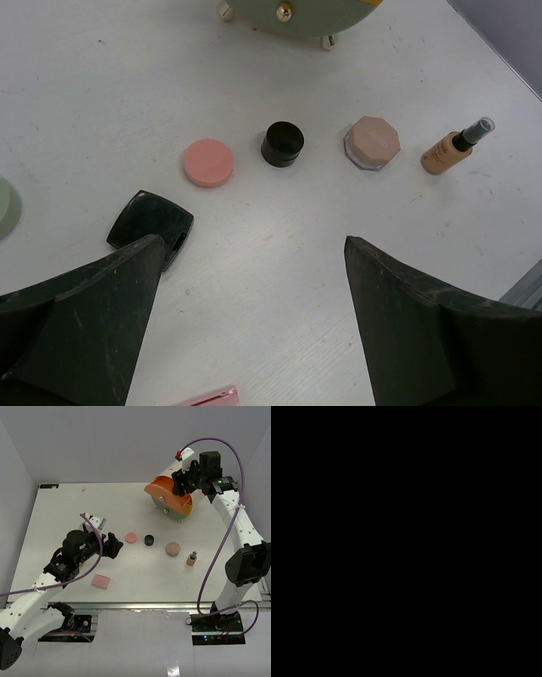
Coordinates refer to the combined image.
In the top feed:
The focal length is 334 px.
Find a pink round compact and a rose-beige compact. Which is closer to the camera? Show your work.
Pink round compact: pixel (208, 163), depth ~ 36.7 cm
Rose-beige compact: pixel (372, 142), depth ~ 41.1 cm
Compare the depths: 36.7 < 41.1
Closer to the camera: pink round compact
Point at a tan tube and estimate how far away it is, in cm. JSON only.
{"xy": [453, 150], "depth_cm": 40.4}
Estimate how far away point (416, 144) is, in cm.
46.3
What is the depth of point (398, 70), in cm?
51.1
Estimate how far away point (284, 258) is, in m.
0.363
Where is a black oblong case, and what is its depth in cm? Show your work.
Location: (151, 220)
Edges: (121, 214), (183, 244)
Size in pixels = sqrt((183 - 121)**2 + (244 - 214)**2) = 69 px
True size ~ 6.8 cm
Distance = focal length * true size / size in pixels = 334 * 6.8 / 69 = 32.9 cm
